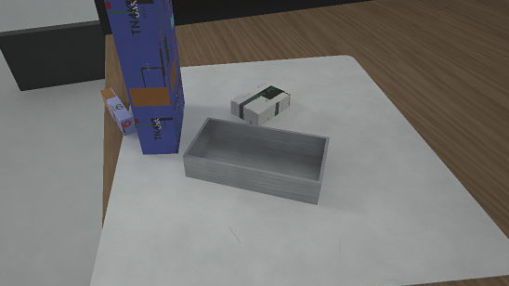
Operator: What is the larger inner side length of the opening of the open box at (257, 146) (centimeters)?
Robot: 13.0
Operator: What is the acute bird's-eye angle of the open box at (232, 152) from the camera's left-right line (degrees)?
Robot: 15
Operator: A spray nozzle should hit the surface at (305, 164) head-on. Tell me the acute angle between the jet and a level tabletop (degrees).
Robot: 90
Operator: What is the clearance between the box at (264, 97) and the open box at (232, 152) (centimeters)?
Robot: 3.4
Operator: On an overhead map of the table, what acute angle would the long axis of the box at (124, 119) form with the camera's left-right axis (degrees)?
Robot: 55
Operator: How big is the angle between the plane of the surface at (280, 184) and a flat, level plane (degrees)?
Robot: 90
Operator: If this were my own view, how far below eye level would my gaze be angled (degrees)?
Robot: 39
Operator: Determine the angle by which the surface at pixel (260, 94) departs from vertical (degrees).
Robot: 90
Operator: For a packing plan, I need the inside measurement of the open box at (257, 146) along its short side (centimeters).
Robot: 6.5
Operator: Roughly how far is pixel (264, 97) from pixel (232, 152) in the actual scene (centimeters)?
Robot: 9.8
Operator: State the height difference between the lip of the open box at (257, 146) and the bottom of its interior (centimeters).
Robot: 2.6
